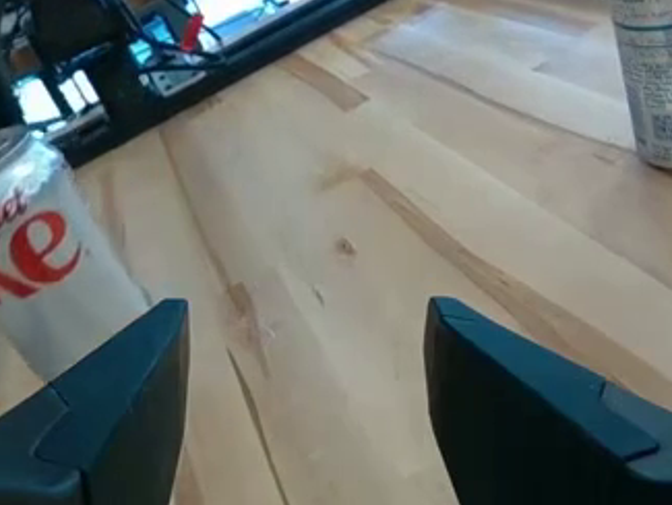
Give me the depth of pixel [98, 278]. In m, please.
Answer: 0.288 m
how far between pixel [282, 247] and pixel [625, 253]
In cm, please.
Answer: 19.2 cm
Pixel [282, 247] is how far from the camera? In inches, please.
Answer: 16.4 in
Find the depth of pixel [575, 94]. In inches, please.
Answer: 17.0 in
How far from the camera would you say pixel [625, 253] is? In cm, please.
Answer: 31.3 cm
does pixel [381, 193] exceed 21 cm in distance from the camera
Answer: yep
